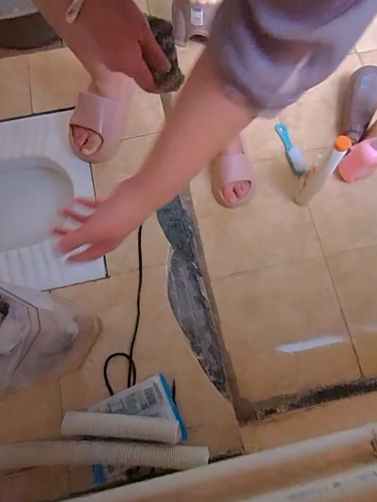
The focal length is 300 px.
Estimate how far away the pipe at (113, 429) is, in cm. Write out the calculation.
Opposite edges: (62, 423), (180, 431)
True size across the view: about 20.4 cm
Size in pixels = sqrt((180 - 62)^2 + (431 - 423)^2) = 118 px
Depth = focal length * true size / size in pixels = 300 * 20.4 / 118 = 51.9 cm
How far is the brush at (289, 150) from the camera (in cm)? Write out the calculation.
Opposite edges: (278, 123), (302, 176)
True size across the view: about 16.3 cm
Size in pixels = sqrt((302 - 278)^2 + (176 - 123)^2) = 58 px
Depth = focal length * true size / size in pixels = 300 * 16.3 / 58 = 84.3 cm
